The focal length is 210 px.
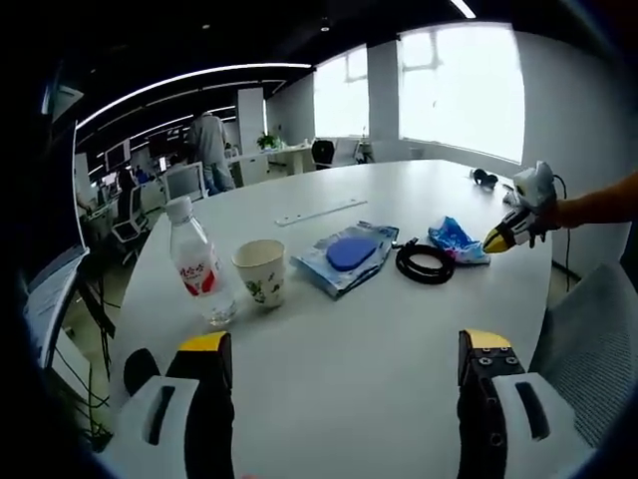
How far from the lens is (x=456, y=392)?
0.518 ft

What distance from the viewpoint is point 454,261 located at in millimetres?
349

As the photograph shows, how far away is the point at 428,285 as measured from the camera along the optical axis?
1.022 feet

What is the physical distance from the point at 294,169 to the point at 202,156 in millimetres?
2140

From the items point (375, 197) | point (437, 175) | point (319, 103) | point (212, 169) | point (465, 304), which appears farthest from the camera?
point (319, 103)

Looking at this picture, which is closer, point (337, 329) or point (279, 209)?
point (337, 329)

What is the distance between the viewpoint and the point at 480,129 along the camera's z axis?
1664 millimetres

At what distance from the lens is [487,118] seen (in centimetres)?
153.2

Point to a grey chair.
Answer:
[598,334]

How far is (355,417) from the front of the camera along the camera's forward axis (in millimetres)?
152

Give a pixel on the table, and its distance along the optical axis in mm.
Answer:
[349, 319], 266 mm

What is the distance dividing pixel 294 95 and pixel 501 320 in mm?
5784

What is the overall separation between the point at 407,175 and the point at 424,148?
174.6cm

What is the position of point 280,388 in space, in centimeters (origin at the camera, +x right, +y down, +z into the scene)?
(-6.1, 15.1, 18.0)

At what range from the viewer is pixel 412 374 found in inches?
7.42

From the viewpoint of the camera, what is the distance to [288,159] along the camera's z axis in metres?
4.195

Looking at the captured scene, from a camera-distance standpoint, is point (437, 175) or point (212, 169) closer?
point (437, 175)

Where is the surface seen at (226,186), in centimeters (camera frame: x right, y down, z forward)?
(-139.6, -74.7, 230.4)

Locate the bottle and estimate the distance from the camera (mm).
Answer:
(195,263), 196 mm

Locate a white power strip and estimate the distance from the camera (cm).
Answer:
[321, 210], 60.7 cm

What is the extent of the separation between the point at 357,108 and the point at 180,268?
3734 mm
